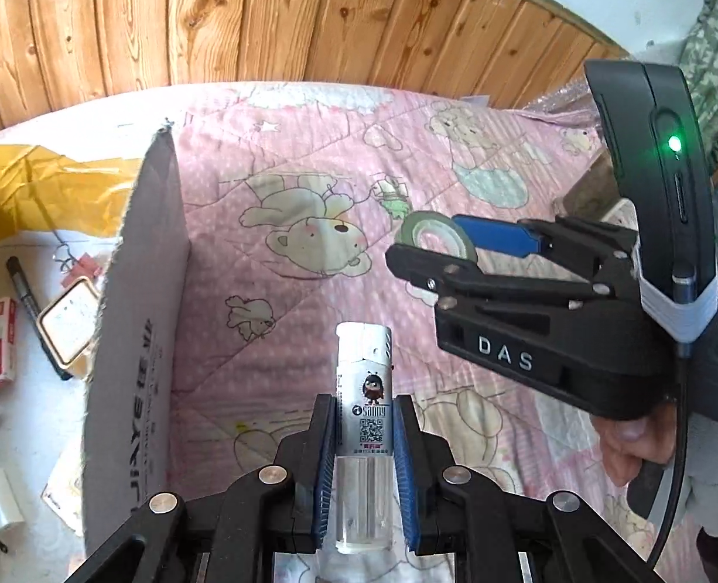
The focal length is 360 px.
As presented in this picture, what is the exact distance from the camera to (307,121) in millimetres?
373

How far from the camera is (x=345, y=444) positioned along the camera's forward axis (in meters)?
0.11

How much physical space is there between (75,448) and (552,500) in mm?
258

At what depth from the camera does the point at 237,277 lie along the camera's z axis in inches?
10.13

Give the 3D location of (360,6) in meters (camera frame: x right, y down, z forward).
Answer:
(0.001, -0.353, 0.344)

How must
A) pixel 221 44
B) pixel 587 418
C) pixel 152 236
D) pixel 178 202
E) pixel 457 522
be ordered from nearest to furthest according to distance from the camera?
pixel 457 522 < pixel 152 236 < pixel 178 202 < pixel 587 418 < pixel 221 44

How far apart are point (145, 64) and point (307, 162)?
265 mm

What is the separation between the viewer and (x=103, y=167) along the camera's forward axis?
0.576ft

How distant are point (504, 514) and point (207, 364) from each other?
0.681ft

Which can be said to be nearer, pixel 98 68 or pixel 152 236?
pixel 152 236

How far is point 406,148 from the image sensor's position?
15.29 inches

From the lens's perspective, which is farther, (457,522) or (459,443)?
(459,443)

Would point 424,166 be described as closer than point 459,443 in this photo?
No

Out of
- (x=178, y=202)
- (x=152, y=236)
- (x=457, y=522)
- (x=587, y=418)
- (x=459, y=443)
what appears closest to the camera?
(x=457, y=522)

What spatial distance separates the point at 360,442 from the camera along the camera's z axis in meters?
0.12

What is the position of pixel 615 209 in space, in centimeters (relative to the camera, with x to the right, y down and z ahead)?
(31.9, -10.8, 36.0)

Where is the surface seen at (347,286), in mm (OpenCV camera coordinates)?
(-9, -4, 277)

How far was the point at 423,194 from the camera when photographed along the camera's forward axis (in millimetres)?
355

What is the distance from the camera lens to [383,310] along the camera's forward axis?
0.27 m

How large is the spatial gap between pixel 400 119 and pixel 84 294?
395mm

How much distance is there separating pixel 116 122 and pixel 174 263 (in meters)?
0.26

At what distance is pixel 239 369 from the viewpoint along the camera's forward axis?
225 mm

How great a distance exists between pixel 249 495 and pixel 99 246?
0.27m
